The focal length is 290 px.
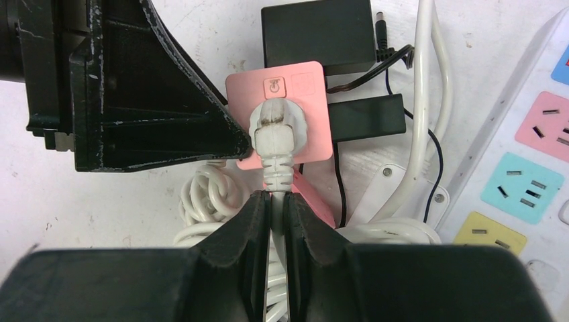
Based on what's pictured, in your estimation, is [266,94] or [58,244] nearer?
[266,94]

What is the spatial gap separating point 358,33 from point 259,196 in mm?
124

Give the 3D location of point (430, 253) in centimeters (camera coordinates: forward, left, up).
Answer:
(3.3, -1.7, -1.1)

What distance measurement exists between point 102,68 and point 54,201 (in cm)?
30.4

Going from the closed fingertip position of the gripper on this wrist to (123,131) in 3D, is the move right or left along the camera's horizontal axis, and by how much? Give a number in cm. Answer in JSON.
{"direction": "left", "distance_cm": 6.7}

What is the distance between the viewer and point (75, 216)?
0.318m

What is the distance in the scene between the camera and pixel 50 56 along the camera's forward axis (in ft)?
0.353

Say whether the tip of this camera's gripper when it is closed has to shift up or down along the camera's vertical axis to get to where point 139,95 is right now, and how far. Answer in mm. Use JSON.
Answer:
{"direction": "up", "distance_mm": 46}

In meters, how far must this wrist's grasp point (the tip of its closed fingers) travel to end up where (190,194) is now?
0.098

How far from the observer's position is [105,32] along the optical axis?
0.343 feet

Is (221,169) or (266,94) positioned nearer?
(266,94)

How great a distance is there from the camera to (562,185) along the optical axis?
0.171 meters

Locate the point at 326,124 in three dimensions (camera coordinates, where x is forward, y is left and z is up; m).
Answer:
(0.169, -0.026, 0.021)

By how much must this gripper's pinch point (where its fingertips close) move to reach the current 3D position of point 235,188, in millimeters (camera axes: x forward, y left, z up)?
(74, 33, -3)

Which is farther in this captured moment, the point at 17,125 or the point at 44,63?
the point at 17,125

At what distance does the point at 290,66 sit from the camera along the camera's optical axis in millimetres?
171

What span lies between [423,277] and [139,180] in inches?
12.13

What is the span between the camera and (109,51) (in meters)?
0.111

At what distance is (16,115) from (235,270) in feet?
1.460

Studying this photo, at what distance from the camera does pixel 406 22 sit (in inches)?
9.00

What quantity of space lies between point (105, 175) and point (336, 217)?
0.246 m

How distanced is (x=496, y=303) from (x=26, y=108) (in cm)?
46.8

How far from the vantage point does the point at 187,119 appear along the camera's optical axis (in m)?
0.142

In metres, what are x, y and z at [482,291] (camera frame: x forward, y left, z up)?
(0.030, -0.021, -0.014)

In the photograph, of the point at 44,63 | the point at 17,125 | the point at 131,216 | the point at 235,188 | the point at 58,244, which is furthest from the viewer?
the point at 17,125

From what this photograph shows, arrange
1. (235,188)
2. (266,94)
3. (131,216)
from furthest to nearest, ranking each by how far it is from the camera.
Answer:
(131,216) > (235,188) > (266,94)

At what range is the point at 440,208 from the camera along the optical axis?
0.189m
